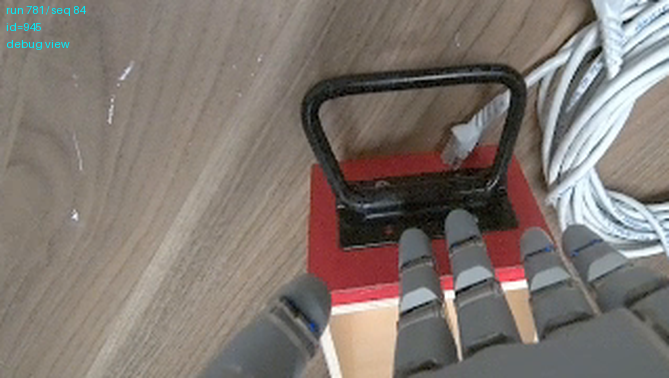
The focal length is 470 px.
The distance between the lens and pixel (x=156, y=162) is 26.8 centimetres.
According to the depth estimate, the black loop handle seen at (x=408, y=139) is 25.7 centimetres from the camera.
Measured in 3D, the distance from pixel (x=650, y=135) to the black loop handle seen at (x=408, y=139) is 14.9 centimetres.
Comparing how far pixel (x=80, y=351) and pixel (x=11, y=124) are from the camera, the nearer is pixel (x=11, y=124).
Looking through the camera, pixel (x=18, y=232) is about 29.4 centimetres away.
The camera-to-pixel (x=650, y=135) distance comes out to 25.3 centimetres.
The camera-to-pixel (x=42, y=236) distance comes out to 29.6 centimetres.
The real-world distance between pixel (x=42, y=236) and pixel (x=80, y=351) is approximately 10.0 centimetres.
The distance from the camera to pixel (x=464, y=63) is 23.2 centimetres.
